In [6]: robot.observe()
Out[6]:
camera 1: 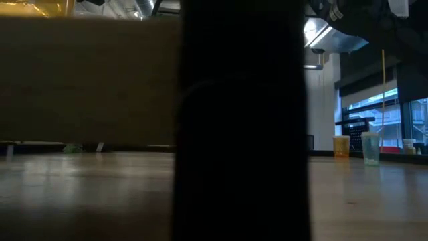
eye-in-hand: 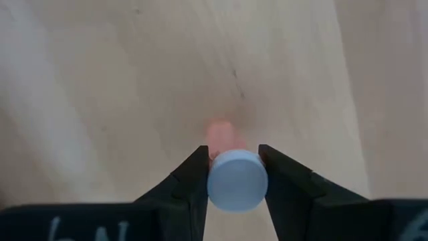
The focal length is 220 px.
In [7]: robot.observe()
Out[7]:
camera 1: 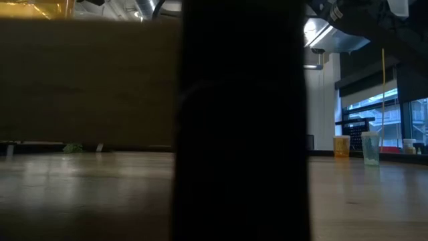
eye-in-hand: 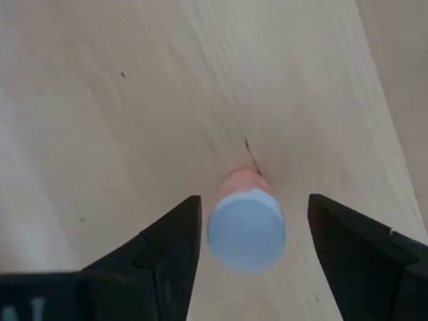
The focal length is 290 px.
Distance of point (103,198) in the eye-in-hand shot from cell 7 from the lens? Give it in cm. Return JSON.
{"value_cm": 16.7}

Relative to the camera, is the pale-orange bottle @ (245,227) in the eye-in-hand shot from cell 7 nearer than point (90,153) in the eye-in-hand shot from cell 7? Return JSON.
{"value": true}

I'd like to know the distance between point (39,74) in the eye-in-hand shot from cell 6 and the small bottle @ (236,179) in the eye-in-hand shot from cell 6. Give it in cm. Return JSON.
{"value_cm": 15.6}

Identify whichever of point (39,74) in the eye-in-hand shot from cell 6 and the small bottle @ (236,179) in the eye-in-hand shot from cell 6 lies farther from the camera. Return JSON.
{"value": "point (39,74) in the eye-in-hand shot from cell 6"}

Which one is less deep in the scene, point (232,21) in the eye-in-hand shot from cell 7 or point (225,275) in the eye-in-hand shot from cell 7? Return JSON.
{"value": "point (232,21) in the eye-in-hand shot from cell 7"}

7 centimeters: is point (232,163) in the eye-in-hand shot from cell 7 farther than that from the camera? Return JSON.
{"value": true}

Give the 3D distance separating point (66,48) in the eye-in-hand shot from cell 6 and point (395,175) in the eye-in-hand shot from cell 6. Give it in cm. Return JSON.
{"value_cm": 25.9}

